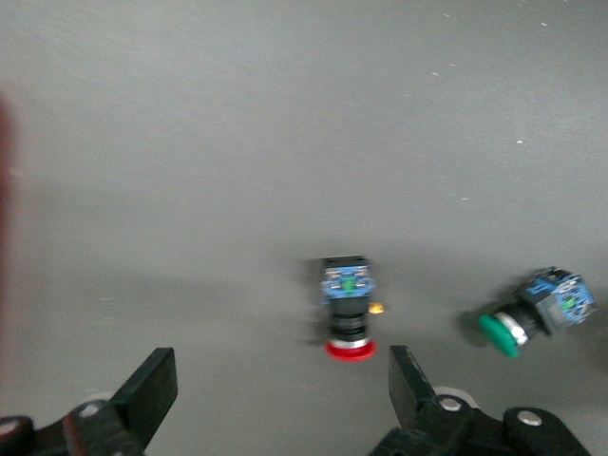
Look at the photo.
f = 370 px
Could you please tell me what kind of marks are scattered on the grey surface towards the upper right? Small white specks
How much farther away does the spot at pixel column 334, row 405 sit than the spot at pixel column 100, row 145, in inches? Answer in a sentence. The camera's distance to the spot at pixel column 334, row 405 is greater than its distance to the spot at pixel column 100, row 145 by 2.1 in.
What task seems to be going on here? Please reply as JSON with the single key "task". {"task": "picking up or sorting push-button switches with a gripper"}
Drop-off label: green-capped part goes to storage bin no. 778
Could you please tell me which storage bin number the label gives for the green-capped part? The label gives storage bin number 778.
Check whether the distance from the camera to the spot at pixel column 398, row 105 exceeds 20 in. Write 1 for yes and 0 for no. 0
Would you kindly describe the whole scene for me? Two push-button components, one with a red cap and one with a green cap, lie on a plain grey surface. Both have blue parts at the end opposite the cap. The black fingers of a gripper reach in from the bottom edge of the photo.
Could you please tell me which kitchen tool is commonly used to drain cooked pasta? A colander
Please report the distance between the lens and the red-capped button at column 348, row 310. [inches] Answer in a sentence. The depth of the red-capped button at column 348, row 310 is 10.8 in.
